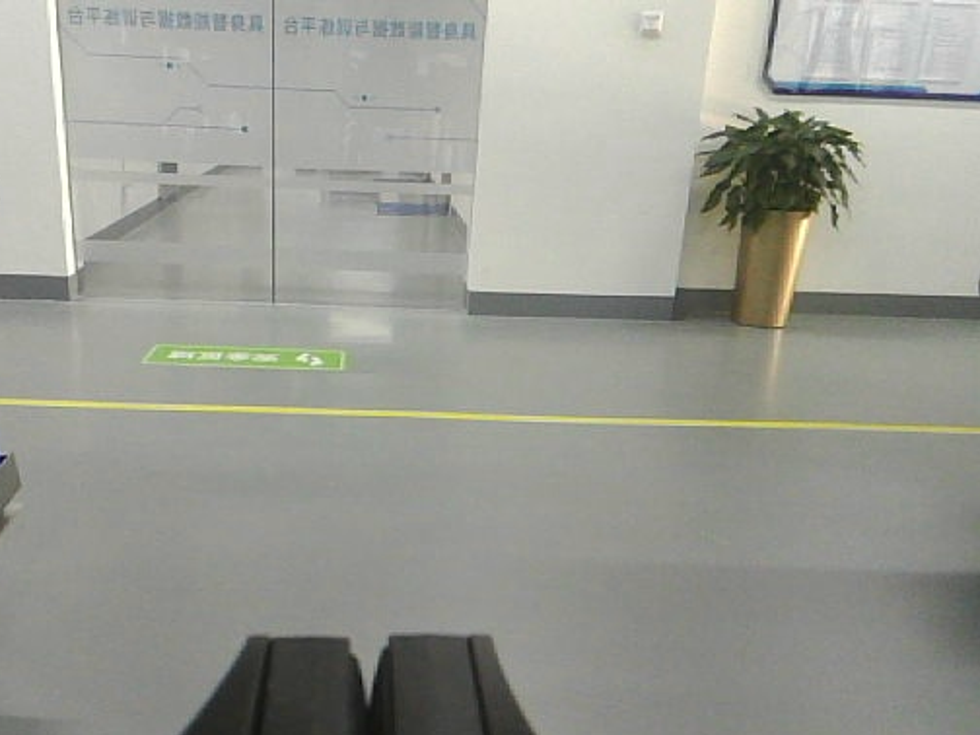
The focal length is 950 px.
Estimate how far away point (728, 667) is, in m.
1.748
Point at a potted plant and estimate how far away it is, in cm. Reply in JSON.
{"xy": [782, 166], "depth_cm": 388.2}
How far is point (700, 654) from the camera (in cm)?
178.7
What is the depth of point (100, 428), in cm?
275.0
